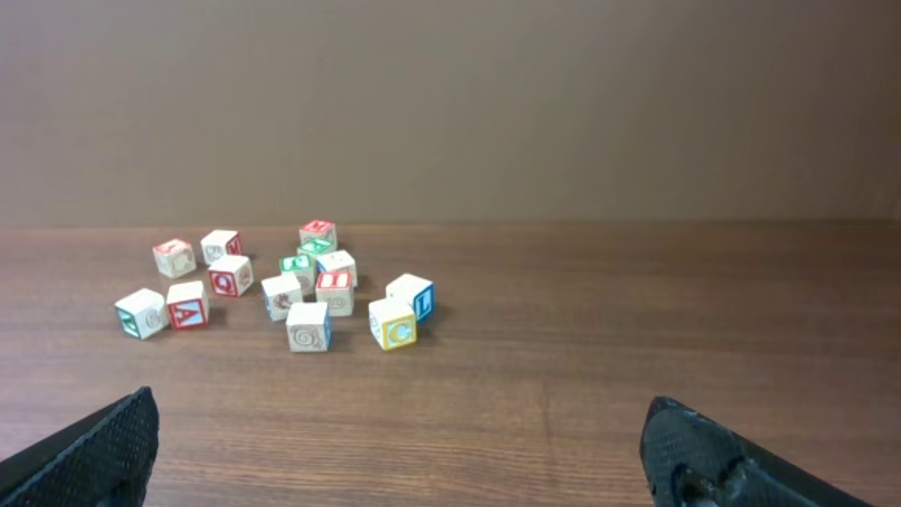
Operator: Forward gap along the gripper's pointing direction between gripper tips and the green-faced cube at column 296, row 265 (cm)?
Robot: About 36 cm.
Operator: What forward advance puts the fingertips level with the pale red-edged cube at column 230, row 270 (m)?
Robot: About 0.36 m.
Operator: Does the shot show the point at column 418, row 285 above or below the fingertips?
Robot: Above.
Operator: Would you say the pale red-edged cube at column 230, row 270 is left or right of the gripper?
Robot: Left.
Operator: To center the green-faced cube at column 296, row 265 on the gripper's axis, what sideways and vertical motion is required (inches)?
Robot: 4 in left / 6 in down.
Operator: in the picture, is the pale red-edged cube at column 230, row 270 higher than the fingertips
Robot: Yes.
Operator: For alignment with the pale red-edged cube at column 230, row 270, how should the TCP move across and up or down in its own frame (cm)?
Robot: 17 cm left / 16 cm down.
